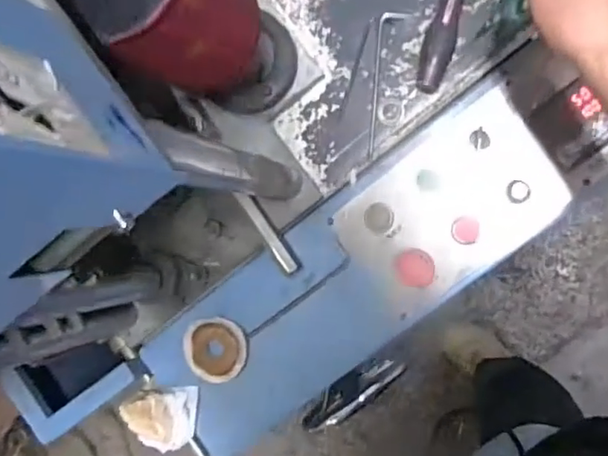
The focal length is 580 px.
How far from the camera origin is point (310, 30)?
63.1 cm

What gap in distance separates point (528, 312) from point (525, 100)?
761 mm

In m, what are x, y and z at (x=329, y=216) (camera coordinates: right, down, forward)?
(0.030, -0.011, 0.630)

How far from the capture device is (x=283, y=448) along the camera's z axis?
4.866 feet

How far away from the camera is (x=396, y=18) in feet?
2.00

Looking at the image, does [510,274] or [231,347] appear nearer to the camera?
[231,347]

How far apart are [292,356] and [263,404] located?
0.07 meters

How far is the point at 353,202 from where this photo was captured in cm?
62.8

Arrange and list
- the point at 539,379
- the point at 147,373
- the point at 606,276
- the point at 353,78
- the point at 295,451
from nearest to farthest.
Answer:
1. the point at 353,78
2. the point at 147,373
3. the point at 539,379
4. the point at 606,276
5. the point at 295,451

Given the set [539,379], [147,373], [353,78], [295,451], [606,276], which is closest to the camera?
[353,78]

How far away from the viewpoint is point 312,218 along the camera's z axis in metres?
0.63

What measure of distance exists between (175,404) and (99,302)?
18.4 cm

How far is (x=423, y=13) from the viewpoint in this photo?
602mm

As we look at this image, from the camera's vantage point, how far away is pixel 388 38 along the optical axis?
2.005ft

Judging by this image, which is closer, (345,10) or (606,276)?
(345,10)

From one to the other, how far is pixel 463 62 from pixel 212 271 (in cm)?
34.5

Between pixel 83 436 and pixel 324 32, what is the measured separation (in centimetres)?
135.6

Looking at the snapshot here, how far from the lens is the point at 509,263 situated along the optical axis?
1.24 meters

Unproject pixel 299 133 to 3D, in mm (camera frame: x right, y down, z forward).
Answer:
(-2, -101, 635)

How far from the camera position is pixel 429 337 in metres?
1.28

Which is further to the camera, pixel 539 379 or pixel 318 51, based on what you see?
pixel 539 379

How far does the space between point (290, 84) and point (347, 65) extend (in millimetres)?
64

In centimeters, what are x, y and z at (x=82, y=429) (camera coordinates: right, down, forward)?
(-57.3, 53.3, 157.4)
